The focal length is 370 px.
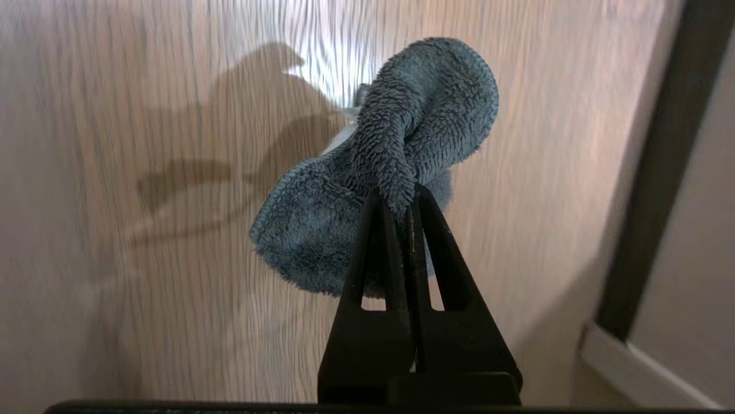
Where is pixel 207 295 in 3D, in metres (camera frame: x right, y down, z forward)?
(-0.150, 0.080, 0.342)

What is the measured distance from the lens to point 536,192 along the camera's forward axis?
443mm

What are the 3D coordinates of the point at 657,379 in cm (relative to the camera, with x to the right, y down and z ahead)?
(37.3, 21.9, 47.1)

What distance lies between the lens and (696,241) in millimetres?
428

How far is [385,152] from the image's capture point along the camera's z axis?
11.9 cm

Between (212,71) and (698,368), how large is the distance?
0.616m

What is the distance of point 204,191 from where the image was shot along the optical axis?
0.311 metres

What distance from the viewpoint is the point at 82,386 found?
331mm

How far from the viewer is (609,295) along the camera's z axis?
534mm

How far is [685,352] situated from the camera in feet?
1.476

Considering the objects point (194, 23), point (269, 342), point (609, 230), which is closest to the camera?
point (194, 23)

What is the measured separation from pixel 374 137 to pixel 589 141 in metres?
0.425

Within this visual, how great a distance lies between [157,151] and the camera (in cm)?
28.9

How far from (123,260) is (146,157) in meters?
0.091

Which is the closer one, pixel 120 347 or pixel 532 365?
pixel 120 347

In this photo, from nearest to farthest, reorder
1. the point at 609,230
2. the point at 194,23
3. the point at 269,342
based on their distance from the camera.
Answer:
the point at 194,23, the point at 269,342, the point at 609,230

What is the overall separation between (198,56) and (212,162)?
3.20 inches

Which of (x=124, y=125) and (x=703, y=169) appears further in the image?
(x=703, y=169)

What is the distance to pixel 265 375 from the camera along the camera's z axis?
0.394 m

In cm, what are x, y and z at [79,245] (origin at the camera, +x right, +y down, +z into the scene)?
(-23.1, 2.9, 29.3)

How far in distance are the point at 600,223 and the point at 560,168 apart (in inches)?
4.90

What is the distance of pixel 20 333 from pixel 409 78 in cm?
37.4

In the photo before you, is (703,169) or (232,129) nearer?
(232,129)
